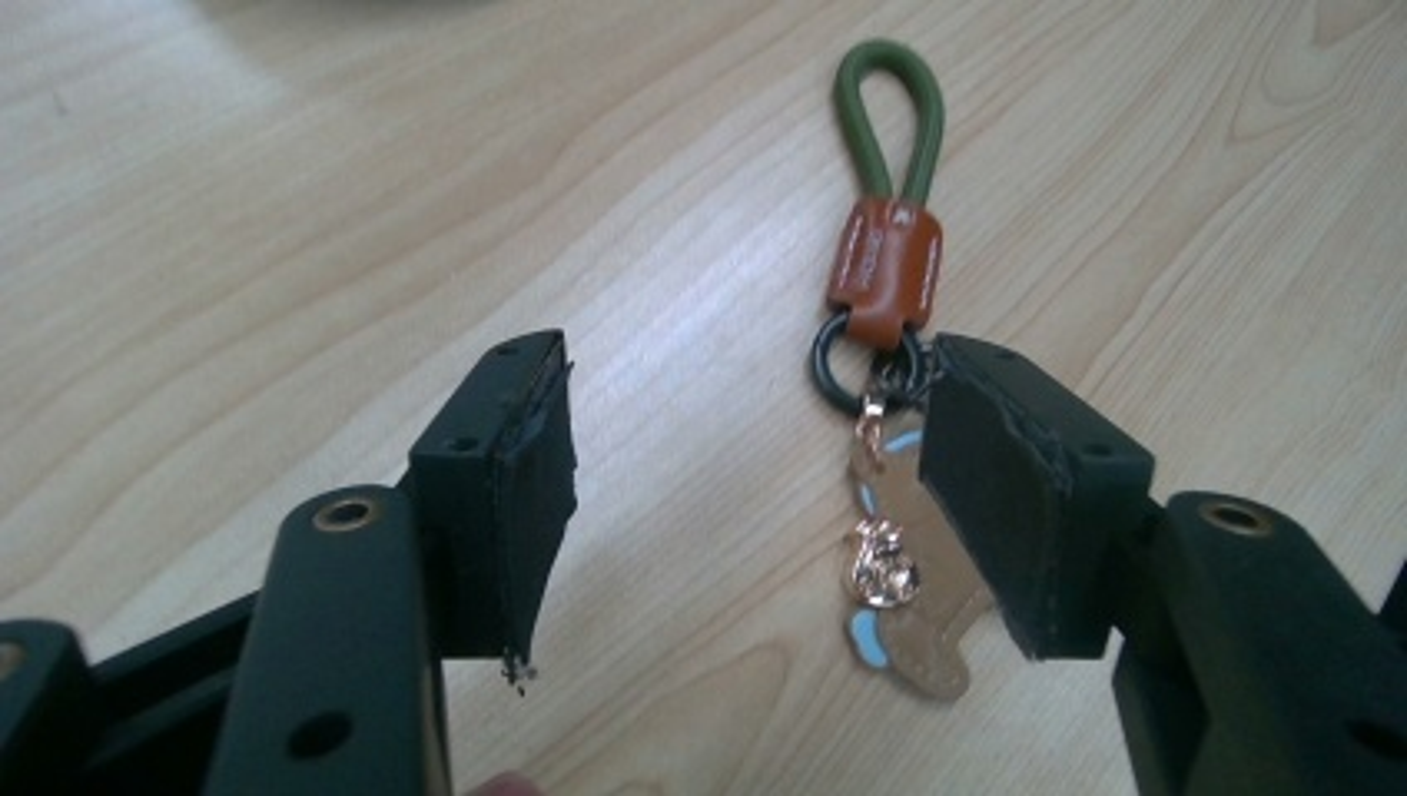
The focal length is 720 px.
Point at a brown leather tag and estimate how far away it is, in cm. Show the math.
Pixel: (890, 240)
Edges: (833, 263), (934, 284)
Apparent size = sqrt((934 - 833)^2 + (284 - 263)^2) = 103 px
Physical size: about 2.6 cm
Depth = focal length * physical size / apparent size = 720 * 2.6 / 103 = 18.2 cm
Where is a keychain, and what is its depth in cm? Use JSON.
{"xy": [917, 588], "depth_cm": 15.8}
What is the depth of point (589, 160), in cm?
19.1
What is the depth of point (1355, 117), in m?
0.24
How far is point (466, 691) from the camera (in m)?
0.14
